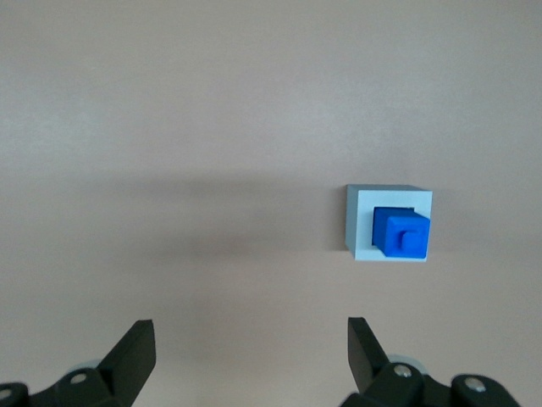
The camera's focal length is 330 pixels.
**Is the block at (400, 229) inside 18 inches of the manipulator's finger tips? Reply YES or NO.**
YES

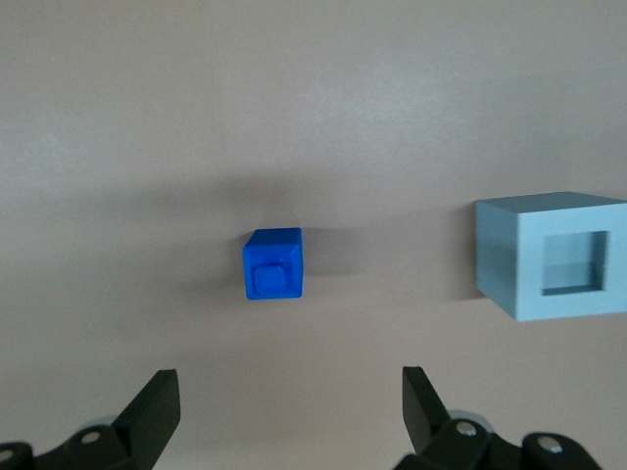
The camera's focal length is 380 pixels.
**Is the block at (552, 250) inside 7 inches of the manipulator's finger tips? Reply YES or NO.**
NO

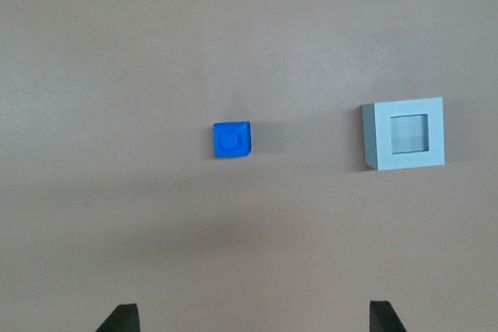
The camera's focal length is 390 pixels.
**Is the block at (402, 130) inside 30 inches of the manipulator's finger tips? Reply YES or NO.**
YES

